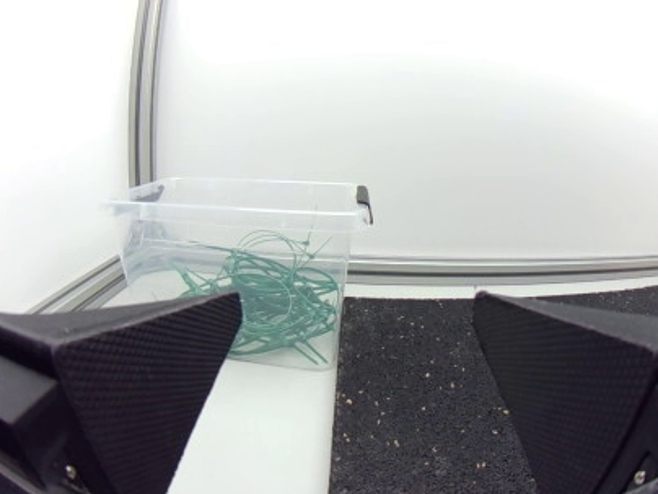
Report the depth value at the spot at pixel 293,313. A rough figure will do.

approx. 36 cm

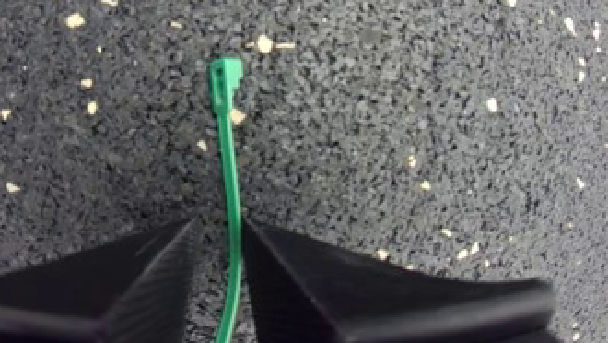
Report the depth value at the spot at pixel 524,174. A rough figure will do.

approx. 13 cm

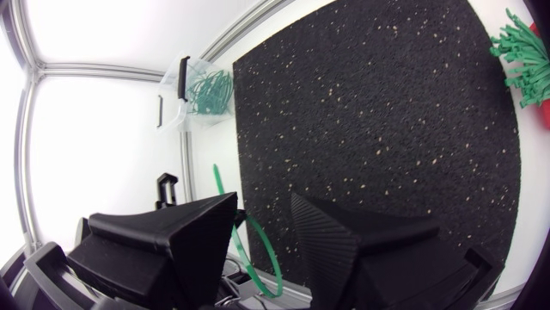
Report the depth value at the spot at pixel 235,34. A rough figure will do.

approx. 52 cm

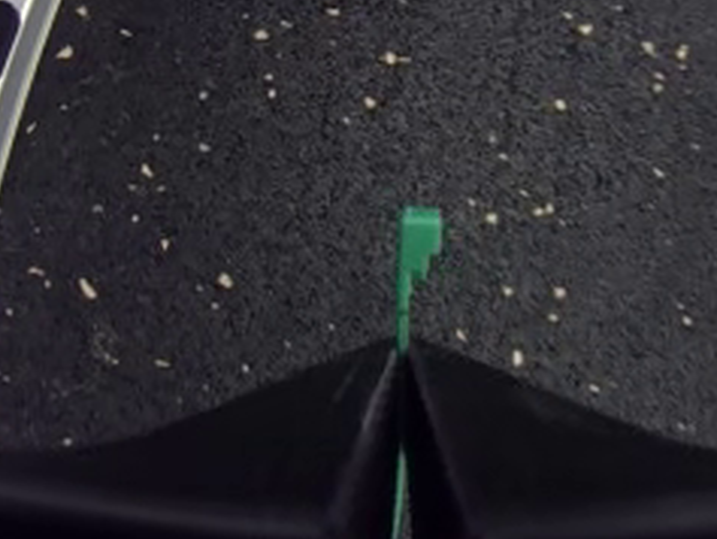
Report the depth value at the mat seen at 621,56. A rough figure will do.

approx. 29 cm

